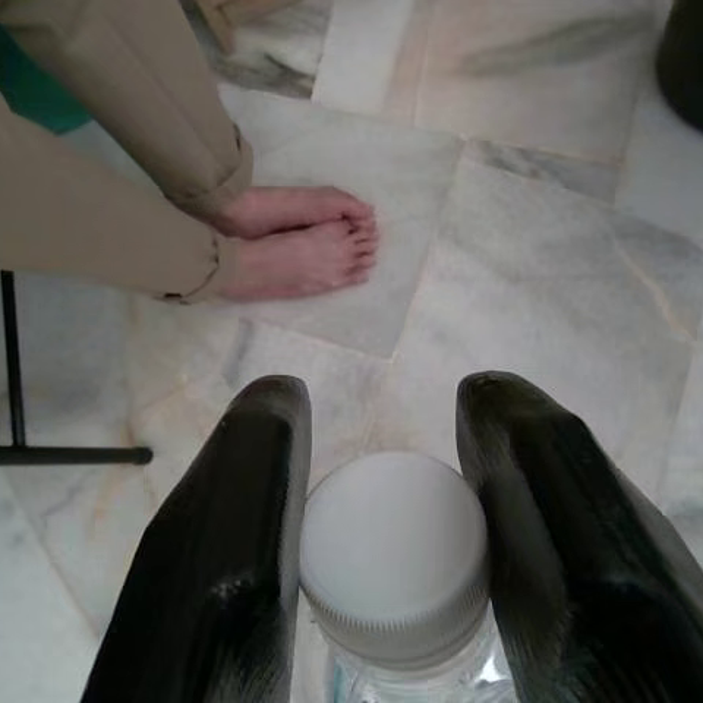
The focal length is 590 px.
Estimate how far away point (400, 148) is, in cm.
80.9
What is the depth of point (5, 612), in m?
0.794
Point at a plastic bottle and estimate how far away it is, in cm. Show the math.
Location: (396, 563)
Edge pixels: (305, 594), (488, 570)
Span in the image = sqrt((488 - 305)**2 + (594 - 570)**2) = 185 px
True span ~ 2.4 cm
Distance = focal length * true span / span in the image = 590 * 2.4 / 185 = 7.7 cm
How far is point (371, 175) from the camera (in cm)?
80.7
